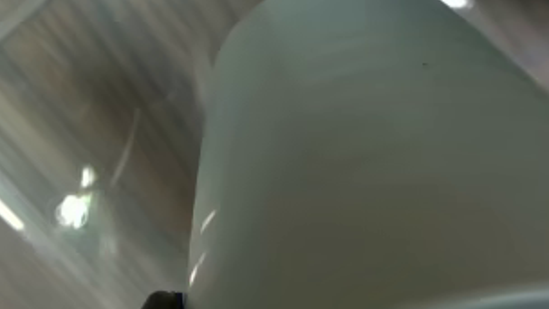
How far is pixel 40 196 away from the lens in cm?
17.4

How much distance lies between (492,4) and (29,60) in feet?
0.42

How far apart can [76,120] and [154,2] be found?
0.04m

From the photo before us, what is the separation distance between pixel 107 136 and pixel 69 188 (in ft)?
0.07

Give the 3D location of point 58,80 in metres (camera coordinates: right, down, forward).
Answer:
(-0.062, -0.021, 0.161)

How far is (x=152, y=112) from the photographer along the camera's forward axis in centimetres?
16.8

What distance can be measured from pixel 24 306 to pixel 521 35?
0.17 metres

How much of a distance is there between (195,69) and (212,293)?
0.10 meters

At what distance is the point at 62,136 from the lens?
0.17 meters

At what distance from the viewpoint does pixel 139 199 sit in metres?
0.18

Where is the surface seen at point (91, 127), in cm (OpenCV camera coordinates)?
(-5.4, -0.8, 16.8)

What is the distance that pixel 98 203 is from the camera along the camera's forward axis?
0.583 feet

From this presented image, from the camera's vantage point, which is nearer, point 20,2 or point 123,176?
point 20,2

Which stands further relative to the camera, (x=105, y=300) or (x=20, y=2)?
(x=105, y=300)

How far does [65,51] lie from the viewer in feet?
0.52

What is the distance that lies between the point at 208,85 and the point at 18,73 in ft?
0.18

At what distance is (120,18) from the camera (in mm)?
156

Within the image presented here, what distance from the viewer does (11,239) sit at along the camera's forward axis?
17.9 centimetres

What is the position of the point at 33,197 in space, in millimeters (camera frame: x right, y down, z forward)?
(-75, 14, 174)

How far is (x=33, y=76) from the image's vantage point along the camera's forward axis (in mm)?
159
